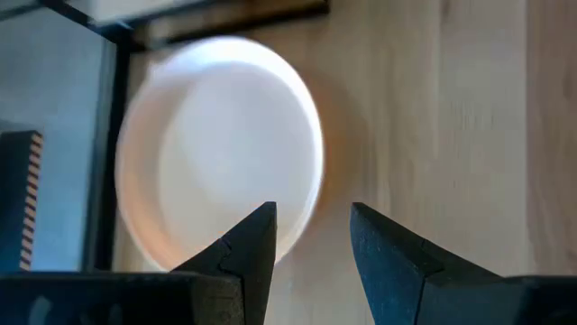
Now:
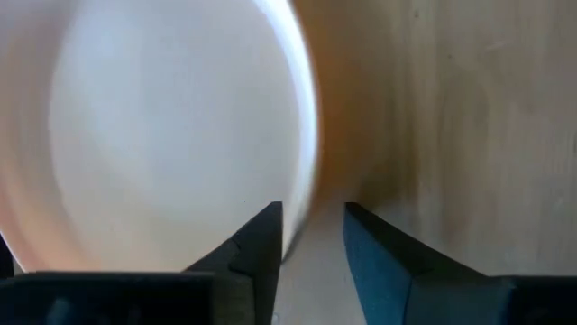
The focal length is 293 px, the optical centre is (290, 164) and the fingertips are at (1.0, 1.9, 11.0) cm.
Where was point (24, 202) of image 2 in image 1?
[140, 203]
